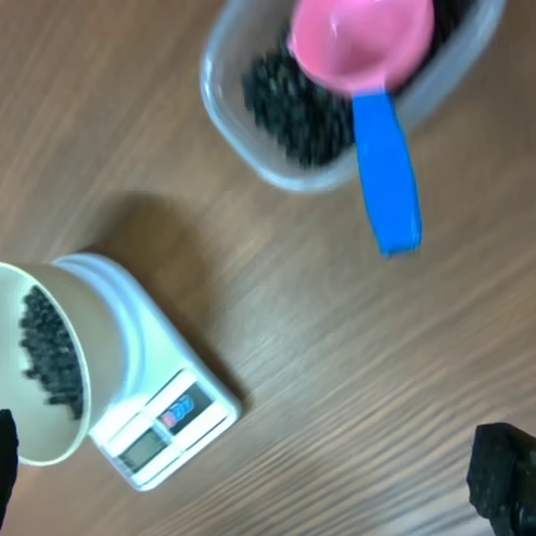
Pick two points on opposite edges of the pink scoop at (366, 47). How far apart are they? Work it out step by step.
Physical span: about 7.4 cm
Opposite edges: (291, 47), (428, 47)
Span in the image = 428 - 291 = 137 px
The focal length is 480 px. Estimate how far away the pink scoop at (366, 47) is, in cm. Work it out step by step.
Distance = focal length * physical span / span in the image = 480 * 7.4 / 137 = 25.9 cm
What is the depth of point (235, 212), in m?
0.38
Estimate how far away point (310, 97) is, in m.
0.29
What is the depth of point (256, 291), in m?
0.38
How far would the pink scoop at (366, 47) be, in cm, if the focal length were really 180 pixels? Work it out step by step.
Distance = focal length * physical span / span in the image = 180 * 7.4 / 137 = 9.7 cm
